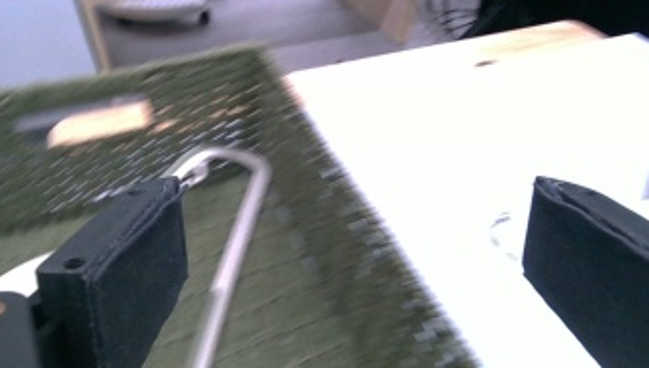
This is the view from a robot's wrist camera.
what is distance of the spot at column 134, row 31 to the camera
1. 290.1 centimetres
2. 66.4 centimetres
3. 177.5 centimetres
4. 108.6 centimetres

3

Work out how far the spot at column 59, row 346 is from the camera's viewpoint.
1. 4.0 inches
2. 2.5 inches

2

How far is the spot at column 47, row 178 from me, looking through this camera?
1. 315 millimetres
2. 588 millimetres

1

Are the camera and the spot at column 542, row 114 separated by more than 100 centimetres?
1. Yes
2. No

2

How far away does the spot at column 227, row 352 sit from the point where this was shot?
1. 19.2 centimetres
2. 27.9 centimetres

2

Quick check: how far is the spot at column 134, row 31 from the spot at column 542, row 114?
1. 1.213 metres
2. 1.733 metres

2

